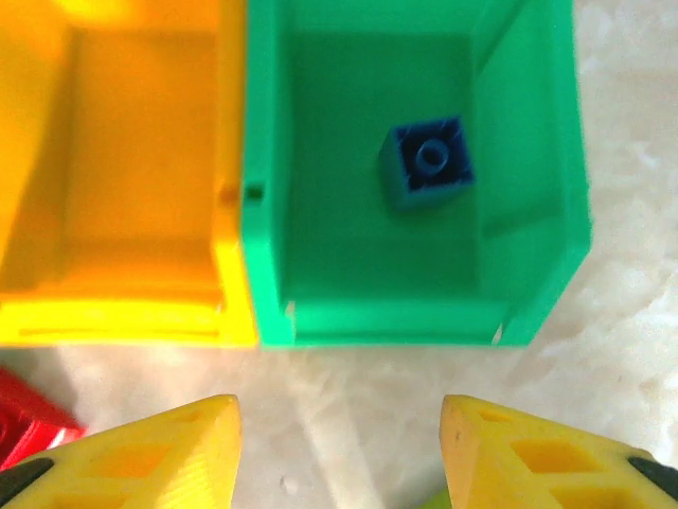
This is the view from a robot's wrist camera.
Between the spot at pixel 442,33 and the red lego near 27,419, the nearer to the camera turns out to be the red lego near 27,419.
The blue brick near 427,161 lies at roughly 0.19 m from the camera.
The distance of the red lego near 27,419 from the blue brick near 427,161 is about 0.22 m.
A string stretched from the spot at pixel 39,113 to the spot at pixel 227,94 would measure 0.12 m.
